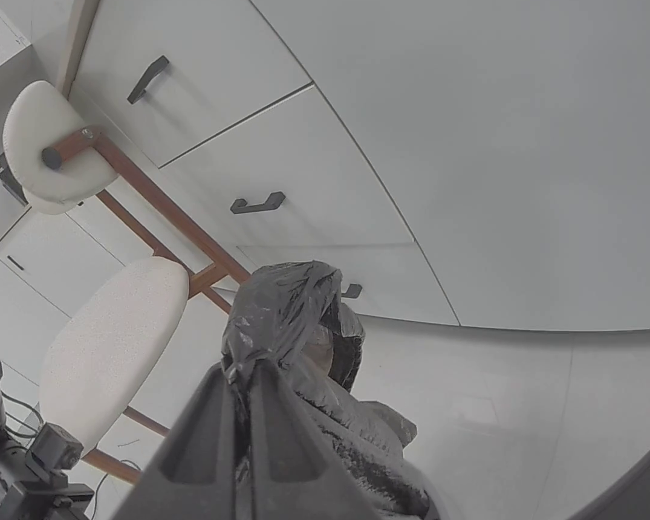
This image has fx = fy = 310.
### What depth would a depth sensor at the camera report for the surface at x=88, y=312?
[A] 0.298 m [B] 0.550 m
[B] 0.550 m

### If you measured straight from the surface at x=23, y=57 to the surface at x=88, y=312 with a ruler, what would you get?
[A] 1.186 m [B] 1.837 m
[B] 1.837 m

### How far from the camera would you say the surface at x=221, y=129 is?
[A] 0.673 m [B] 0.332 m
[B] 0.332 m

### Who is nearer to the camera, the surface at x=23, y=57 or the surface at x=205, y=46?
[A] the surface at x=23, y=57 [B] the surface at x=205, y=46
[B] the surface at x=205, y=46

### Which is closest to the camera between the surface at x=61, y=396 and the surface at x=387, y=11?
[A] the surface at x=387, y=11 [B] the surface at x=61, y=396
[A] the surface at x=387, y=11

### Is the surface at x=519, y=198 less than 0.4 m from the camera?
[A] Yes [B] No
[A] Yes

